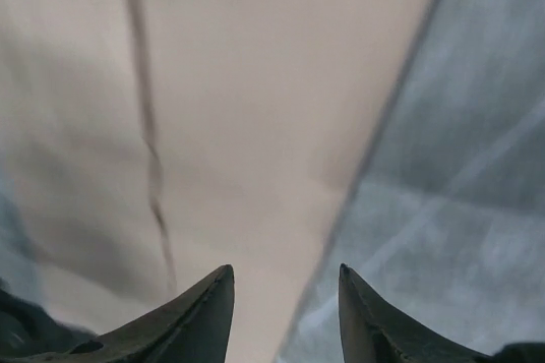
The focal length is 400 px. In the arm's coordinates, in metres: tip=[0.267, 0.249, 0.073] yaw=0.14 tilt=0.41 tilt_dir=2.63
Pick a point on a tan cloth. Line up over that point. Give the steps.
Tan cloth: pixel (274, 77)
Where the gripper would land: (328, 196)
Gap right in the image: about -0.026 m
Gap up in the image: about 0.054 m
Image right, in the arm's axes = (cos(yaw), sin(yaw)) = (cos(0.14), sin(0.14)) = (0.990, 0.140)
Image up, in the arm's axes = (-sin(yaw), cos(yaw)) = (-0.140, 0.990)
Move = gap right * image right + gap up * image up = -0.026 * (0.990, 0.140) + 0.054 * (-0.140, 0.990) = (-0.033, 0.050) m
Goal = tip + move = (0.267, 0.249) + (-0.033, 0.050) = (0.234, 0.299) m
Length of the move = sqrt((-0.033)^2 + 0.050^2) = 0.060 m
Lined up already (within 0.02 m)? 0.060 >= 0.02, so no
